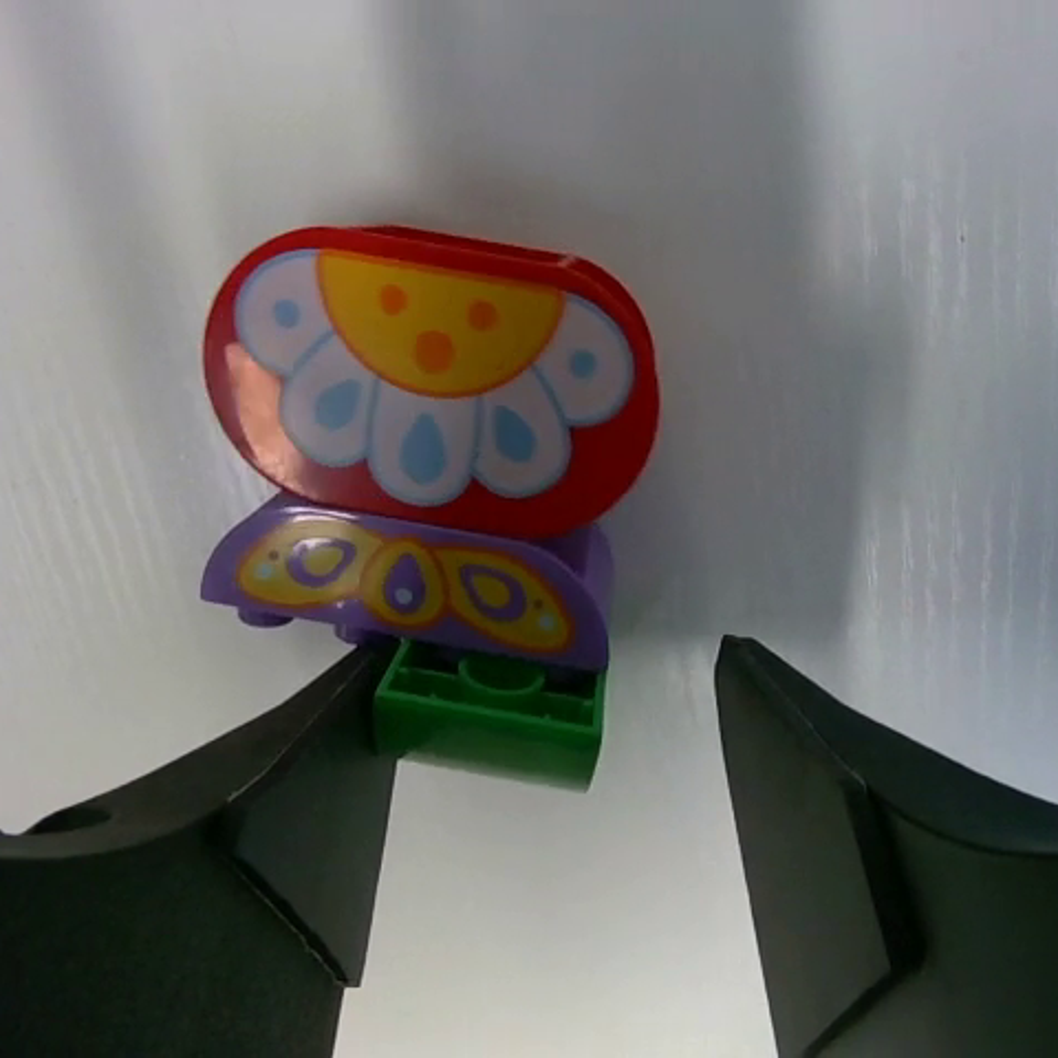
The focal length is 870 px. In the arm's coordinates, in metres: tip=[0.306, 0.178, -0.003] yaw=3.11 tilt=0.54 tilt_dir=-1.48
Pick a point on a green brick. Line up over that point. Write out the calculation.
Green brick: at (499, 710)
Where the gripper would land: (557, 665)
Gap right in the image ≈ -0.007 m
Gap up in the image ≈ 0.005 m, ignoring height (the point only appears below the landing spot because of the viewpoint)
Image right, in the arm's axes = (cos(yaw), sin(yaw)) = (cos(3.11), sin(3.11)) = (-1.000, 0.032)
Image up, in the arm's axes = (-sin(yaw), cos(yaw)) = (-0.032, -1.000)
Move = gap right × image right + gap up × image up = -0.007 × (-1.000, 0.032) + 0.005 × (-0.032, -1.000) = (0.007, -0.005) m
Target = tip + move = (0.306, 0.178) + (0.007, -0.005) = (0.313, 0.173) m
Distance to move = √(0.007² + (-0.005)²) = 0.009 m
Lined up before moving (within 0.02 m)? 0.009 < 0.02, so yes
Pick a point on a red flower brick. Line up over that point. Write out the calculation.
Red flower brick: at (430, 373)
Where the gripper would land: (557, 665)
Gap right in the image ≈ -0.016 m
Gap up in the image ≈ 0.053 m
Image right, in the arm's axes = (cos(yaw), sin(yaw)) = (cos(3.11), sin(3.11)) = (-1.000, 0.032)
Image up, in the arm's axes = (-sin(yaw), cos(yaw)) = (-0.032, -1.000)
Move = gap right × image right + gap up × image up = -0.016 × (-1.000, 0.032) + 0.053 × (-0.032, -1.000) = (0.014, -0.054) m
Target = tip + move = (0.306, 0.178) + (0.014, -0.054) = (0.320, 0.124) m
Distance to move = √(0.014² + (-0.054)²) = 0.056 m
Lined up before moving (within 0.02 m)? 0.056 ≥ 0.02, so no
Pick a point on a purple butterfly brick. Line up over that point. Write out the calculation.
Purple butterfly brick: at (411, 578)
Where the gripper would land: (557, 665)
Gap right in the image ≈ -0.020 m
Gap up in the image ≈ 0.023 m
Image right, in the arm's axes = (cos(yaw), sin(yaw)) = (cos(3.11), sin(3.11)) = (-1.000, 0.032)
Image up, in the arm's axes = (-sin(yaw), cos(yaw)) = (-0.032, -1.000)
Move = gap right × image right + gap up × image up = -0.020 × (-1.000, 0.032) + 0.023 × (-0.032, -1.000) = (0.019, -0.024) m
Target = tip + move = (0.306, 0.178) + (0.019, -0.024) = (0.325, 0.154) m
Distance to move = √(0.019² + (-0.024)²) = 0.031 m
Lined up before moving (within 0.02 m)? 0.031 ≥ 0.02, so no
